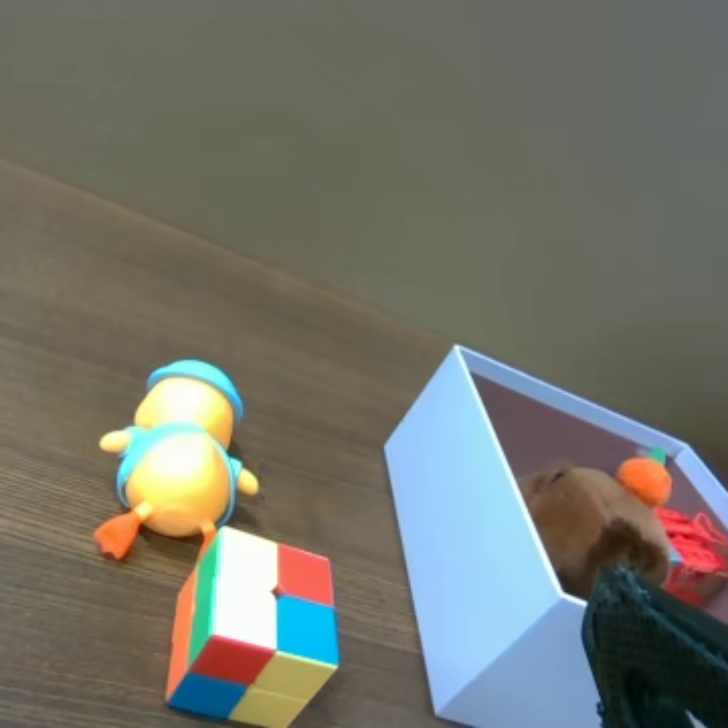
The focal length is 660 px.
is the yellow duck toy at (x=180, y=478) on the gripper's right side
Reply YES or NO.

NO

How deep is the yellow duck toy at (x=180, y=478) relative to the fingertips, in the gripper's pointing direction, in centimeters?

16.8 centimeters

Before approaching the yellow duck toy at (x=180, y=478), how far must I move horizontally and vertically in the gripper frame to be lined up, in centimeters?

4.1 centimeters to the left, then 10.0 centimeters down

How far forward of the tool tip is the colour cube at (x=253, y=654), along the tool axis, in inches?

3.5 inches

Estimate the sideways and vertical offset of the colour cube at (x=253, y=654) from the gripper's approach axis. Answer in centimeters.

0.7 centimeters to the left, then 11.7 centimeters down

